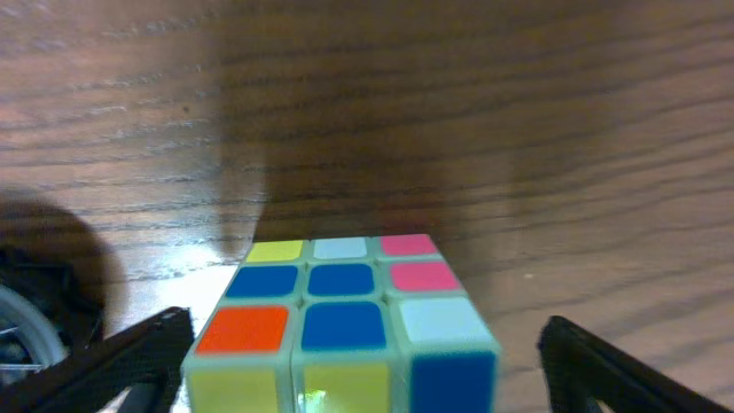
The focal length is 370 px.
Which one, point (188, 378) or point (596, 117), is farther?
point (596, 117)

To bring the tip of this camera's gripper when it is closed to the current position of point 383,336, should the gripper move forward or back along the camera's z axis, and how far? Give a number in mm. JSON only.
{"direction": "back", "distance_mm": 24}

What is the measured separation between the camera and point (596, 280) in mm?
128

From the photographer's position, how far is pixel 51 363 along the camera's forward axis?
0.10m

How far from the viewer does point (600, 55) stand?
0.351 feet

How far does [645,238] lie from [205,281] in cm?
14.6

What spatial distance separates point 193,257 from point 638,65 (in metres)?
0.15

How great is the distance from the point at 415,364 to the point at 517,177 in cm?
7.3

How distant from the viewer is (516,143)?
0.11 m

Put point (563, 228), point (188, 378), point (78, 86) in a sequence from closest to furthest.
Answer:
point (188, 378) < point (78, 86) < point (563, 228)

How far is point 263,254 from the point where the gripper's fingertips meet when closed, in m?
0.04

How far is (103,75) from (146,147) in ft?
0.07

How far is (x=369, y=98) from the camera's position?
0.11m

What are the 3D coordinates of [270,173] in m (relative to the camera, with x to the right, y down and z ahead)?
(-0.028, -0.009, 0.111)

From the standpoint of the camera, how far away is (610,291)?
129 mm

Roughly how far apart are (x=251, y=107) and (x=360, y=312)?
0.07m

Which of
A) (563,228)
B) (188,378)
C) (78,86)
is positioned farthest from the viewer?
(563,228)

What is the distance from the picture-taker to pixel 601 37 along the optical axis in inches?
4.16

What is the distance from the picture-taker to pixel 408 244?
111mm

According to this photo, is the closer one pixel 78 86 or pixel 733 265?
pixel 78 86

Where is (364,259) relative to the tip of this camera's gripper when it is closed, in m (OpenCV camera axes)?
(0.000, -0.020, 0.007)

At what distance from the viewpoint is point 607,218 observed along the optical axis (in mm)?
121

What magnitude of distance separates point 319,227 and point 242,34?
5.9 cm

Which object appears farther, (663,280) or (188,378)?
(663,280)

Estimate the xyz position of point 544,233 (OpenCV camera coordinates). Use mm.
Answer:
(59, 9, 121)

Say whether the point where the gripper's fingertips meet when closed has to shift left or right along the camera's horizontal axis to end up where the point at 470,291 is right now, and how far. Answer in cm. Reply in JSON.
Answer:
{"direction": "right", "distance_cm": 3.6}

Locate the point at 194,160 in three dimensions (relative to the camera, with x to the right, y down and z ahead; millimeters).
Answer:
(-49, -13, 108)
